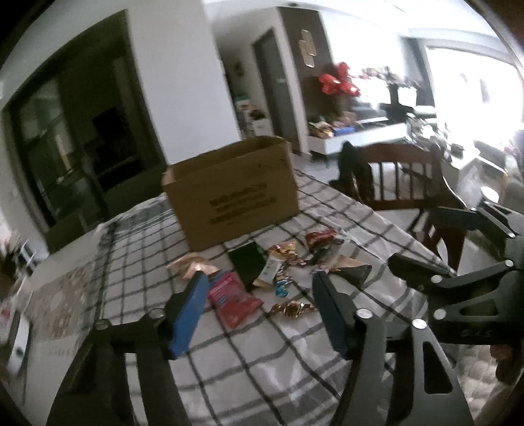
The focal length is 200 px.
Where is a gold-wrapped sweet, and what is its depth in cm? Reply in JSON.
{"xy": [291, 308], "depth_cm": 23.1}
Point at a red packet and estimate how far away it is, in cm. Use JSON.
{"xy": [234, 301], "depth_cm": 25.5}
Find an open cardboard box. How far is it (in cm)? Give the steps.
Location: (229, 190)
Endpoints: (174, 212), (293, 170)
Size in the image = sqrt((293 - 174)^2 + (212 - 170)^2) = 126 px
True size: about 22.5 cm
Distance = focal length * true size / size in the image = 200 * 22.5 / 126 = 35.7 cm
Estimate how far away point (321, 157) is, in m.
2.41
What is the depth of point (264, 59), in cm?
257.8
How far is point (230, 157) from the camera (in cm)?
44.4
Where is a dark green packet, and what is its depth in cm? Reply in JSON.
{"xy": [249, 262], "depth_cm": 32.5}
